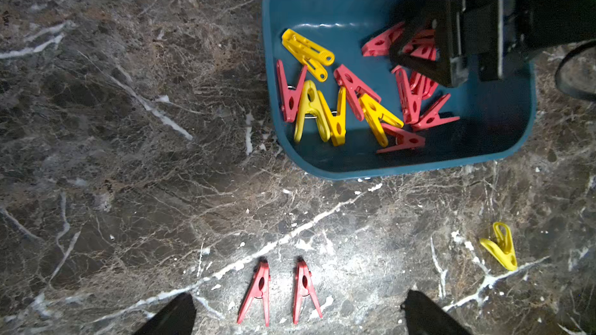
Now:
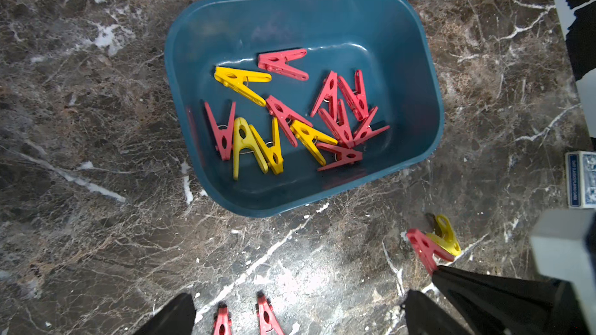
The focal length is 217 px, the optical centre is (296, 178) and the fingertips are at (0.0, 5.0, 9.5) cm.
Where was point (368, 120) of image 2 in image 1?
[437, 107]
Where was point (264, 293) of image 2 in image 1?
[304, 258]
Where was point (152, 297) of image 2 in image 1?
[201, 236]
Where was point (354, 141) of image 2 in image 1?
[418, 125]
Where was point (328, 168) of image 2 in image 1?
[387, 151]
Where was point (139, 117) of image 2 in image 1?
[215, 61]
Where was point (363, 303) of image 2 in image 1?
[400, 294]
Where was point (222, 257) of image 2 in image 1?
[270, 213]
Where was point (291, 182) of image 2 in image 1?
[349, 155]
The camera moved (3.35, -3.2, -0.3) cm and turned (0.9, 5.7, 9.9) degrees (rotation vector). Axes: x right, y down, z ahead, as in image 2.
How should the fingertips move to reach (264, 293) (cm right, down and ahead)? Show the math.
Same point in image 1: (304, 258)
Lens distortion: small
With the camera's turn undone = (304, 258) rotated by (-0.9, -5.7, -9.9) degrees = (296, 261)
Shift in x = 296 - 264 = 32 px
Pixels from centre = 296 - 296 = 0 px
Depth = (focal length × move right - pixels from centre × move ahead) / shift = (217 × 3.35 - 0 × (-0.3)) / 32 = (726.95 - 0) / 32 = 726.95 / 32 = 22.7 cm
Right of the camera ≈ -3.4 cm
Down from the camera ≈ 11.2 cm
From the fingertips = (right, down, depth) - fingertips = (-3.4, 11.2, 22.7) - (0.0, 5.0, 9.5) = (-3.4, 6.2, 13.2) cm
Would the fingertips close on that exact spot? no
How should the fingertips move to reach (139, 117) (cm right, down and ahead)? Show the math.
Same point in image 1: (215, 61)
Lens distortion: small, but non-square pixels can throw off triangulation
Estimated depth ≈ 20.6 cm
Right of the camera ≈ -14.9 cm
Down from the camera ≈ -5.4 cm
From the fingertips = (right, down, depth) - fingertips = (-14.9, -5.4, 20.6) - (0.0, 5.0, 9.5) = (-14.9, -10.4, 11.1) cm
Would the fingertips close on that exact spot? no
